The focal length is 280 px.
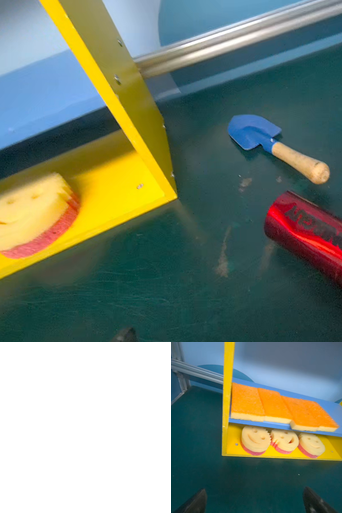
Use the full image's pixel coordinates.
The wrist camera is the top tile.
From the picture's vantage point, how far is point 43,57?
0.585m

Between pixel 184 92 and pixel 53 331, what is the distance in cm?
41.4

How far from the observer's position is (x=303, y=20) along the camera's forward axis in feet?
1.416

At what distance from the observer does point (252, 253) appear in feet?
0.890

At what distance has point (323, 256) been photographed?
0.637ft

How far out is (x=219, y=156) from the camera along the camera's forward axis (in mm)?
401

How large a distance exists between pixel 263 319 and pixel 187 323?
0.227 feet

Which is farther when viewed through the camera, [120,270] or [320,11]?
[320,11]

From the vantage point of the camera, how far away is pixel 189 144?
0.452 metres

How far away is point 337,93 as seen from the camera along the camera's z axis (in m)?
0.382

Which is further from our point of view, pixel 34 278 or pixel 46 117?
pixel 34 278

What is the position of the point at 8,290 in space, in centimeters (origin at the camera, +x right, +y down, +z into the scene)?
(-17.3, 12.9, 39.9)

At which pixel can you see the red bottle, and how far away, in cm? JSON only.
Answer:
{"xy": [334, 247], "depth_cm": 18.9}

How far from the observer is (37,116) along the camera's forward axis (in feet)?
1.070

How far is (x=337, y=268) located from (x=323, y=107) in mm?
265

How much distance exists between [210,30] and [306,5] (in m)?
0.168

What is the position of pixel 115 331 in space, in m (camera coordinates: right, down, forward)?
(-0.046, 0.138, 0.289)

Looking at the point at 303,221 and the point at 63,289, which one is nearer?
the point at 303,221
